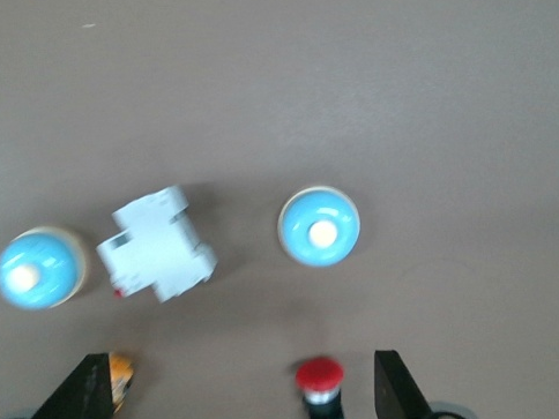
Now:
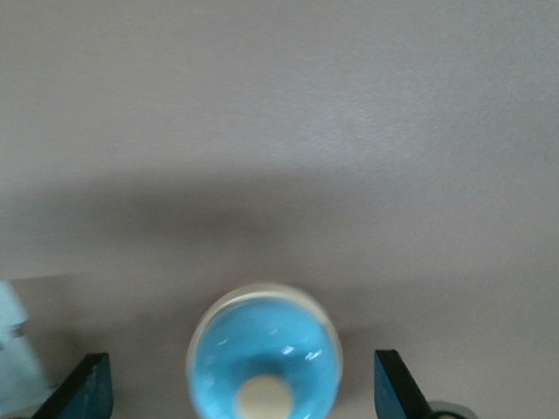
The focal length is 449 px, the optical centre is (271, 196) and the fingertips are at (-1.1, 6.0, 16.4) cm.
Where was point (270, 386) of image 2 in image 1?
[325, 224]
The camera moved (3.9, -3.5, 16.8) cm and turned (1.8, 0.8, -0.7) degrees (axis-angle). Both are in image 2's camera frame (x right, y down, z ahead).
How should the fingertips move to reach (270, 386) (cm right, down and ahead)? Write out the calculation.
Match in image 1: (325, 224)
Lens distortion: small
With the camera's turn undone = (325, 224) rotated by (-1.8, -0.8, 0.7) degrees = (318, 239)
Shift in y = 239 - 386 = -147 px
Pixels from centre = 239 - 196 = 43 px
Depth = (focal length * move down - pixels from centre * move ahead) / shift = (449 * (-3.5) - 43 * 16.8) / (-147) = (-1571.5 - 722.4) / (-147) = -2293.9 / (-147) = 15.6 cm
Right of the camera = (x - centre x) * depth / focal length = (270 - 271) * 15.6 / 449 = 0.0 cm
Down from the camera = (y - centre y) * depth / focal length = (386 - 196) * 15.6 / 449 = 6.6 cm
From the fingertips = (right, down, depth) - fingertips = (0.0, 6.6, 15.6) - (-1.1, 6.0, 16.4) = (1.1, 0.6, -0.8) cm
Between the fingers? yes
